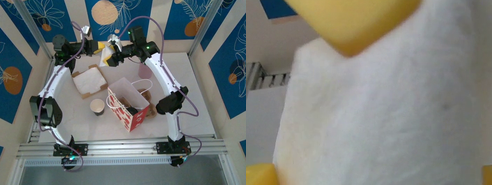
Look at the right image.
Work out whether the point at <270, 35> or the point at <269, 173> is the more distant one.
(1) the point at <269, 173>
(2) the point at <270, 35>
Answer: (2) the point at <270, 35>
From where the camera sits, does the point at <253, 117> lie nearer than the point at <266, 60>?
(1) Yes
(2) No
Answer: (1) Yes
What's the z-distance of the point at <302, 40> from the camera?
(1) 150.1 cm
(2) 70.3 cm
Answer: (2) 70.3 cm
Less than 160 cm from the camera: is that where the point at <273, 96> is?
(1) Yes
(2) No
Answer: (1) Yes
